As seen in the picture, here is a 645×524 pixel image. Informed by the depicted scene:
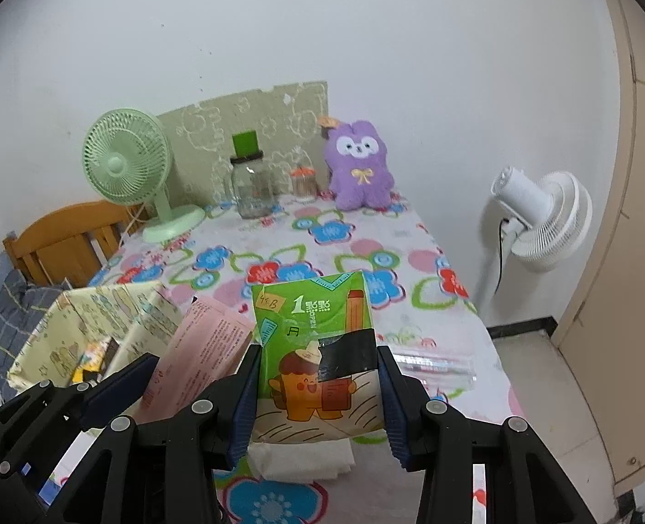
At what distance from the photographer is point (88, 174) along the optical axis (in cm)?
43.7

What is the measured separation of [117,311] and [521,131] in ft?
3.237

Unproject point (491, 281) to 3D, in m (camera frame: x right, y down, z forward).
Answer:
(0.498, 0.050, 0.723)

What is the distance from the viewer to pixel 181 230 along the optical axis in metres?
0.596

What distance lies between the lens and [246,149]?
0.534m

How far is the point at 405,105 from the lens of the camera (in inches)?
23.45

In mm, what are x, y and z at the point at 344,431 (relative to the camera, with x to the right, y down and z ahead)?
(8, 61, 89)

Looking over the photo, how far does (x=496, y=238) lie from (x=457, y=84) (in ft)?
1.635

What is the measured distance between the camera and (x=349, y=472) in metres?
0.180

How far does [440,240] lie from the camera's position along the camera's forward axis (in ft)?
2.633

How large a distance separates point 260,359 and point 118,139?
54.7 cm

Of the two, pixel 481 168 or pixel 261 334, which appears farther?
pixel 481 168

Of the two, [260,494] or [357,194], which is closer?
[260,494]

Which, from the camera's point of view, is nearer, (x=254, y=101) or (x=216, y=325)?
(x=216, y=325)

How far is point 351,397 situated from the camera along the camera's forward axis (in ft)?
0.311

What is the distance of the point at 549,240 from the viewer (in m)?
0.492

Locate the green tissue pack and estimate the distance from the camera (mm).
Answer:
(317, 358), 105 mm

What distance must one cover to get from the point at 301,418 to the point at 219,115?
0.707 metres
